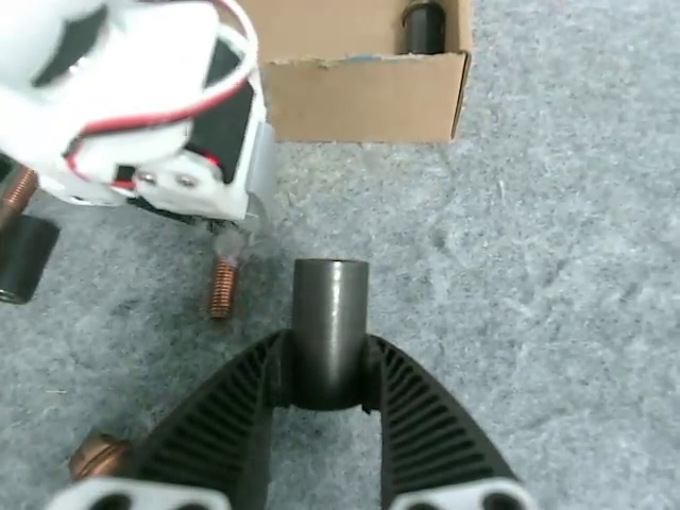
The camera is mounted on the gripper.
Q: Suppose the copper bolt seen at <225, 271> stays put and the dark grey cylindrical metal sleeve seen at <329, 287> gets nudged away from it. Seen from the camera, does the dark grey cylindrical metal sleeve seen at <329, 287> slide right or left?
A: right
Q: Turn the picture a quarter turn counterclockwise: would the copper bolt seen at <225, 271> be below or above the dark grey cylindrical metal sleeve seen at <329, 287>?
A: below
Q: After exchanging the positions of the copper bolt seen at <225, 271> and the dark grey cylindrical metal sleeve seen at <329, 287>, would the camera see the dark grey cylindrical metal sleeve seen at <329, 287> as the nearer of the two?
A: no
